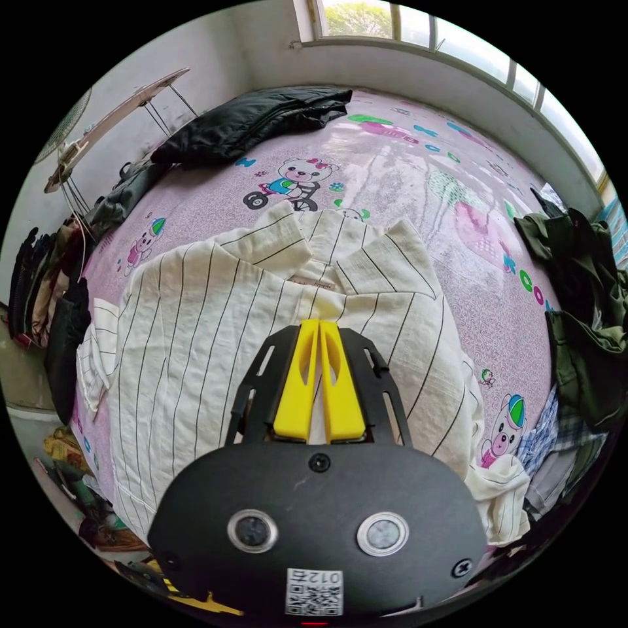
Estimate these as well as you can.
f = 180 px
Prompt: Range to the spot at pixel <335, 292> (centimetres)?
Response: It's roughly 15.1 cm from the lens.

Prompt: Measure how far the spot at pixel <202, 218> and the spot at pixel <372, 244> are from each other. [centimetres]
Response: I'd say 23.5 cm.

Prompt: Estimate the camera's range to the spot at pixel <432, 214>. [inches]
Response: That's 7.3 in.

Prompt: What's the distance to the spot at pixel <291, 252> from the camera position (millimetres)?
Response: The depth is 156 mm.

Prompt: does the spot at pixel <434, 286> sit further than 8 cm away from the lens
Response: Yes.

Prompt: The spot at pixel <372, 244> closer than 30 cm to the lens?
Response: Yes.

